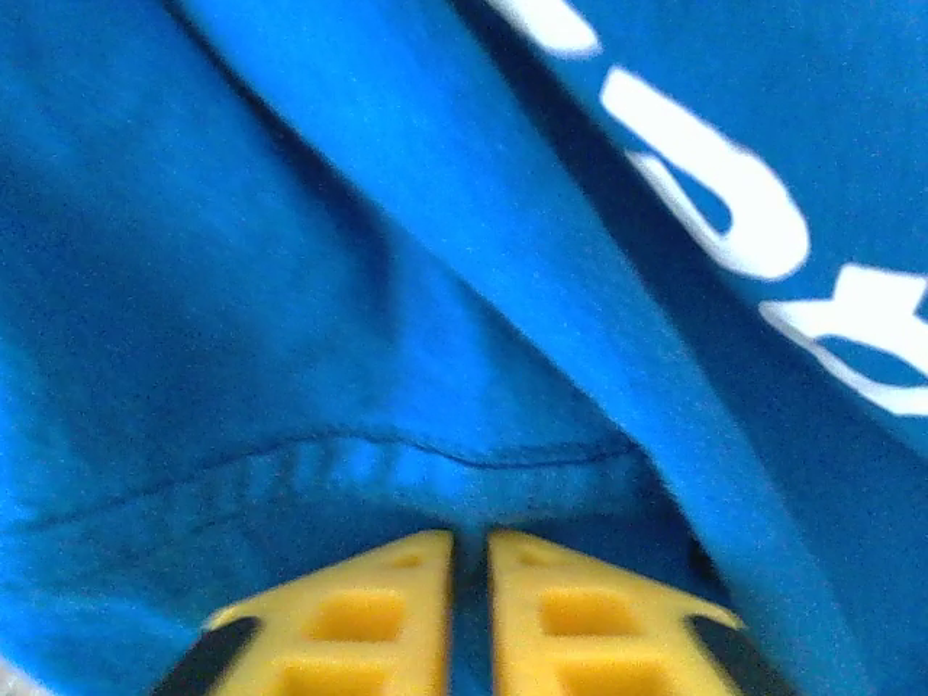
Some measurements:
What's the spacing between the jaw tips and the hem located at (437, 461) in cm? Number only. -> 2.0
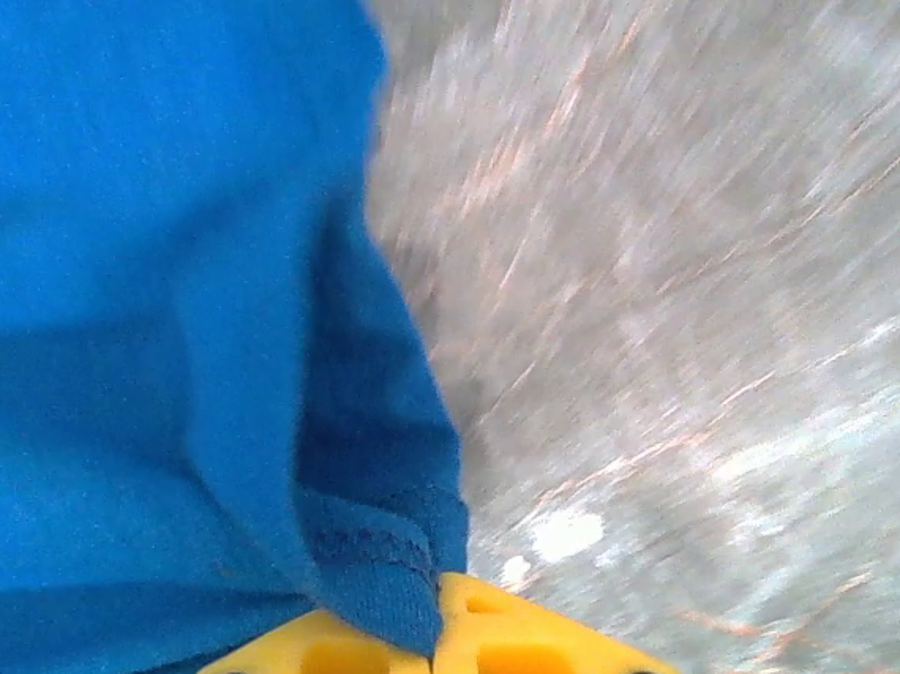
What's the spacing between the jaw tips and the shirt located at (130, 316) in cm? Number only. -> 8.4
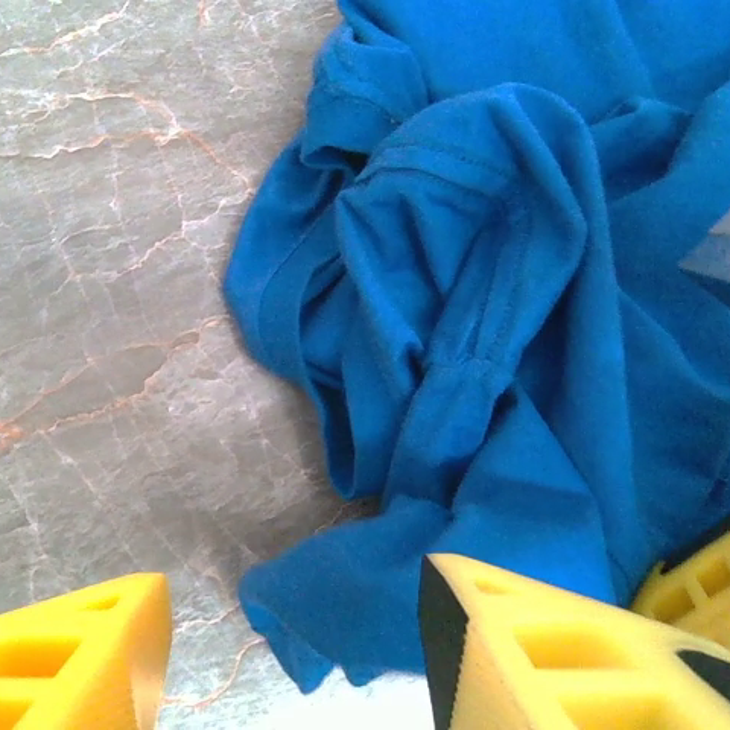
What's the spacing between the jaw tips and the t-shirt located at (490, 228) in cm? Number only. -> 12.9
